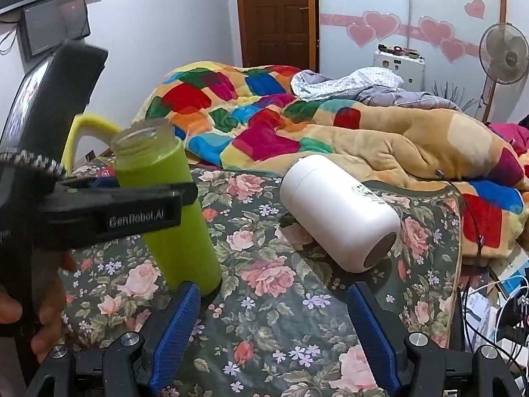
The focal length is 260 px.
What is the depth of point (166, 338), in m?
0.078
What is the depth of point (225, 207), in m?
0.386
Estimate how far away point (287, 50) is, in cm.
238.4
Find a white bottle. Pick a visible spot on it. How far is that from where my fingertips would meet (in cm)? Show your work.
Where the fingertips would meet: pixel (273, 293), depth: about 12.9 cm
White bottle: pixel (341, 218), depth: about 25.3 cm
Forward = object depth - fingertip depth = 25.3 - 12.9 = 12.4 cm
Right of the fingertips: about 6.8 cm
Down from the fingertips: about -3.9 cm
Distance = sqrt(forward^2 + right^2 + down^2) = sqrt(12.4^2 + 6.8^2 + (-3.9)^2) = 14.7 cm
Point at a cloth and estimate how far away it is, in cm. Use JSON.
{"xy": [279, 365], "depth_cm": 22.8}
